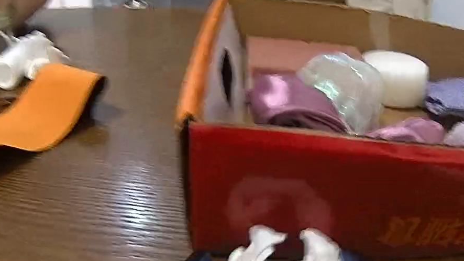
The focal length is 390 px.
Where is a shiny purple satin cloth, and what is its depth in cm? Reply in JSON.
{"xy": [280, 99], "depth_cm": 17.2}
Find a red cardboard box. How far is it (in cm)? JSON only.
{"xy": [383, 198], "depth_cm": 15.3}
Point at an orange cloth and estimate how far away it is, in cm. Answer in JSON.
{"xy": [54, 101], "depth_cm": 24.0}
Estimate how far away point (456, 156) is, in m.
0.14
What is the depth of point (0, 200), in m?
0.18
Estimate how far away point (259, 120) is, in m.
0.17
